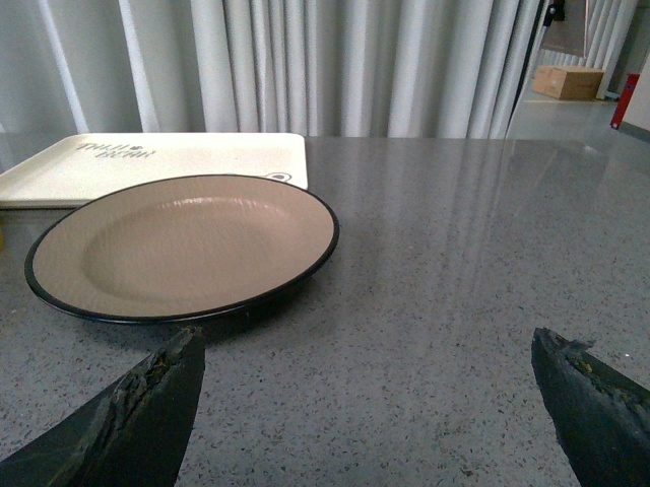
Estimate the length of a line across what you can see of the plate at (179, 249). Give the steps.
Actual size ≈ 20.9 cm
Opposite edges: (25, 273), (337, 224)
Size in the image = √((337 - 25)² + (273 - 224)²) = 316 px
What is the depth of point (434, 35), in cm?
65.8
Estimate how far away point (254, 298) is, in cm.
23.6
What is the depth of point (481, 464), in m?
0.200
